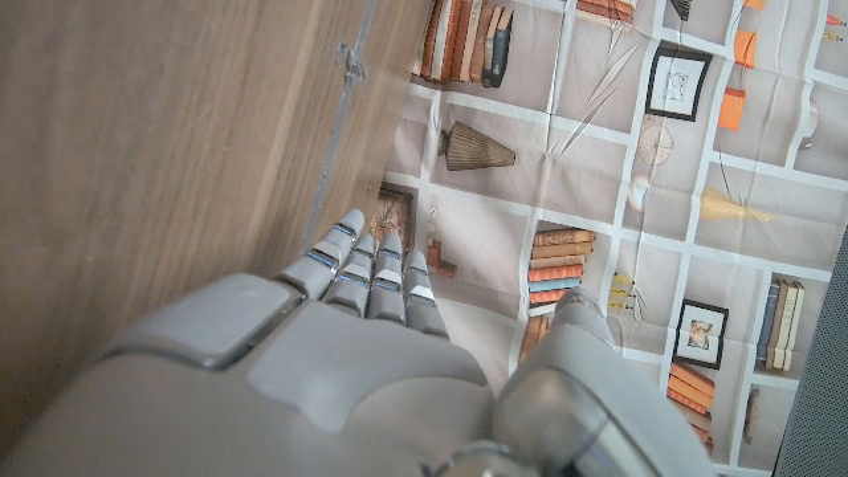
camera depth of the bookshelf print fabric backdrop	53.5cm.
